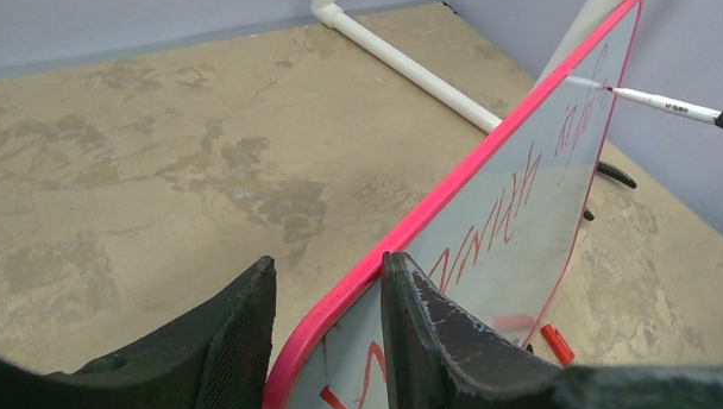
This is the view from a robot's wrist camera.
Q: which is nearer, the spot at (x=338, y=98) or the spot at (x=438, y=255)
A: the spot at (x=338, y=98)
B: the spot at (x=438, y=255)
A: B: the spot at (x=438, y=255)
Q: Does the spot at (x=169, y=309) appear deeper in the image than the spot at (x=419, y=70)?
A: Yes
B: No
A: B: No
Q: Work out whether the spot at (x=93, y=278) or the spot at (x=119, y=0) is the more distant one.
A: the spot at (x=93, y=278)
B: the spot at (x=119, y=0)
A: B: the spot at (x=119, y=0)
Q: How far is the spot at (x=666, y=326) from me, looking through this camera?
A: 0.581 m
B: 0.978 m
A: A: 0.581 m
